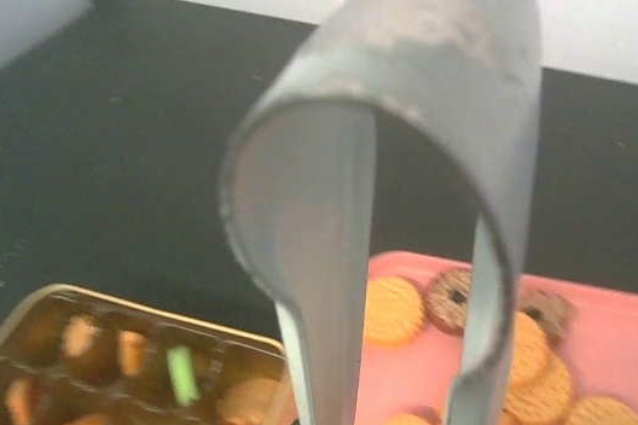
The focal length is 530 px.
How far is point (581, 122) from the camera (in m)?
0.473
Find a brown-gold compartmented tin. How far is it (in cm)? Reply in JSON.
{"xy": [81, 384], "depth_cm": 28.8}
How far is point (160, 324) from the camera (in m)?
0.303
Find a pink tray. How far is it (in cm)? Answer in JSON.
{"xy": [632, 355], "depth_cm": 31.7}
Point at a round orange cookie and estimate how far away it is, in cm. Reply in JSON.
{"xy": [394, 307], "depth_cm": 34.1}
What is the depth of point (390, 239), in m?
0.398
